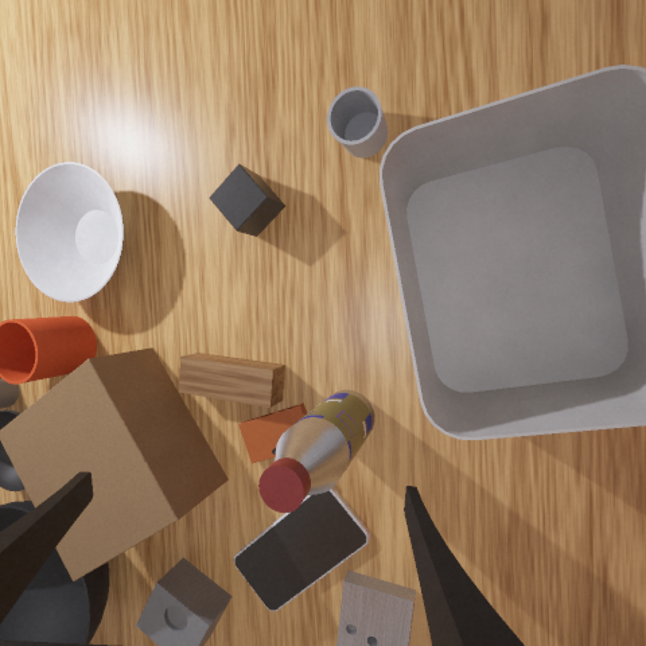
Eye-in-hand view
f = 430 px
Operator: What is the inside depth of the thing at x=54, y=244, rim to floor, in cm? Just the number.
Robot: 4.0
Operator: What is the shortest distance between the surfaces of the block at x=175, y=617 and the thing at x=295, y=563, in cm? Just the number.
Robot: 3.4
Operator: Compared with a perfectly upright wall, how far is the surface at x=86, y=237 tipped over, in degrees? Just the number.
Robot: 90
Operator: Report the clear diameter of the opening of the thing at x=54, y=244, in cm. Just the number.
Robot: 14.3
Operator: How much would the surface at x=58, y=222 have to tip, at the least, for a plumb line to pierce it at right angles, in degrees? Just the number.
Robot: 44
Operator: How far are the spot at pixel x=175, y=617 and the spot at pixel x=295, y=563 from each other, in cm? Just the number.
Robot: 14.0
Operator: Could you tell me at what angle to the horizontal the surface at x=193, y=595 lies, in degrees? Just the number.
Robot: 90
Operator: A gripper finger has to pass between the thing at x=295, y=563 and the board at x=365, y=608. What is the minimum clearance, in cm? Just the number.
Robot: 1.1
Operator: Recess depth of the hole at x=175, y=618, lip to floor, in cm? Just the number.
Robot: 0.5
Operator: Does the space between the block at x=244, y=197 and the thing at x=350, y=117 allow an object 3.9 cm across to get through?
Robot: Yes
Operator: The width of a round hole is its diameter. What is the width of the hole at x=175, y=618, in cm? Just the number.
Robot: 2.8
